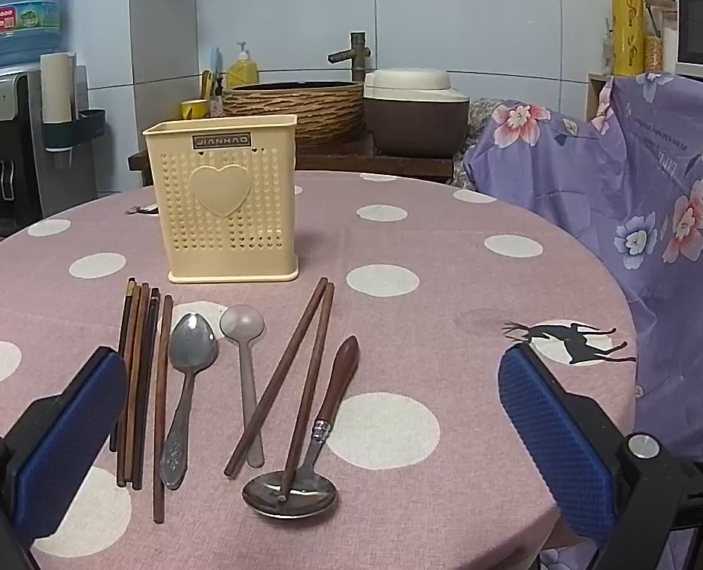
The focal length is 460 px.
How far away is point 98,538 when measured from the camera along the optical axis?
0.187 meters

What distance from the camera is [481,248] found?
0.526 metres

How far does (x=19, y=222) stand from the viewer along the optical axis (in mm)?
939

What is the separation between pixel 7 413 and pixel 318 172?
2.245ft

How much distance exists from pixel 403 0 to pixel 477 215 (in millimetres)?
936

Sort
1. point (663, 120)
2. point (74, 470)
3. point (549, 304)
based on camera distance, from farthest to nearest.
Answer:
point (663, 120), point (549, 304), point (74, 470)

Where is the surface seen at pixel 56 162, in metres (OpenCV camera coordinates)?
(-0.709, -0.275, 0.918)

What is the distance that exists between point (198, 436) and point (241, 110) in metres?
0.913

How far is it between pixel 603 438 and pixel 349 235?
0.497 meters

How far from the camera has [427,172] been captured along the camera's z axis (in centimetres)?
96.6

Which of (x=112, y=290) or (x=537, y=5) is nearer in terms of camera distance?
(x=112, y=290)

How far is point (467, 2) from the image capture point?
1171 millimetres

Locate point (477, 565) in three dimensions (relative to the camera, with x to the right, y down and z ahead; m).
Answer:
(0.064, 0.141, 0.193)

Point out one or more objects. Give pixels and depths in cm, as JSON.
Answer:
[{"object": "upright cream holder", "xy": [229, 198], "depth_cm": 40.8}]

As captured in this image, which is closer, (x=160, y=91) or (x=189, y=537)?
(x=189, y=537)

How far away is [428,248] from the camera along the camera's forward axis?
20.68 inches

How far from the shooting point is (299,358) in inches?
13.52

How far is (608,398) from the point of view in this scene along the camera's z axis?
0.287m
